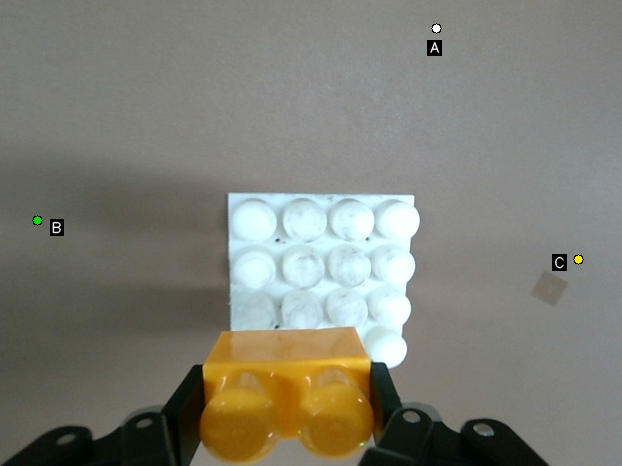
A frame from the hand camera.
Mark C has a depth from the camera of 12.3 inches.
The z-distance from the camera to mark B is 8.9 inches.
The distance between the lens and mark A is 9.7 inches.
